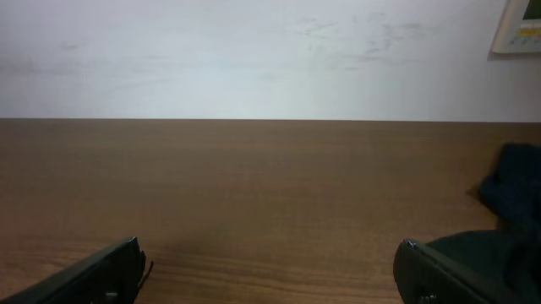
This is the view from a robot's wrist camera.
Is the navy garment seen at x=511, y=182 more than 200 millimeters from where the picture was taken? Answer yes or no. yes
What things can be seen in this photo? A tabletop, a pale wall, dark fabric, part of a white device, and gripper fingers
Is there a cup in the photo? No, there is no cup in view.
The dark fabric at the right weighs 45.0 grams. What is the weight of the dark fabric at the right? 45.0 grams
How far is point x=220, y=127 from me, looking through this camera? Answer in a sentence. I'd estimate 608 millimeters.
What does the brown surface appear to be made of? It appears to be made of wood or a wood-look laminate.
